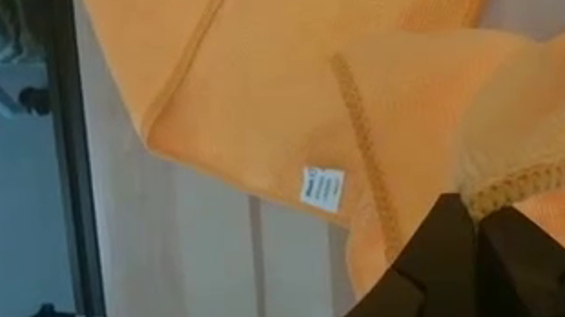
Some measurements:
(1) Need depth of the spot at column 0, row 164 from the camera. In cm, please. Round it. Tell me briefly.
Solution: The z-distance from the camera to the spot at column 0, row 164 is 143 cm.
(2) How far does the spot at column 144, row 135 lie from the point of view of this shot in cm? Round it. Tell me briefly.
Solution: In camera coordinates, the spot at column 144, row 135 has a depth of 33 cm.
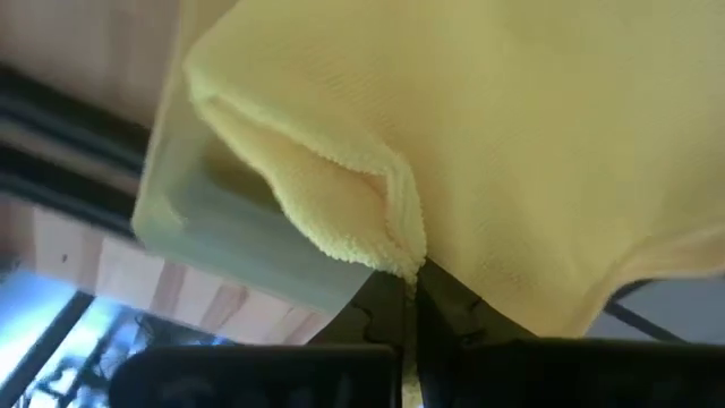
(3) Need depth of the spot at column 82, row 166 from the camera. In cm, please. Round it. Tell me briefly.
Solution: The z-distance from the camera to the spot at column 82, row 166 is 20 cm.
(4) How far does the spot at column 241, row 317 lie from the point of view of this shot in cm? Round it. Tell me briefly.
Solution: In camera coordinates, the spot at column 241, row 317 has a depth of 32 cm.
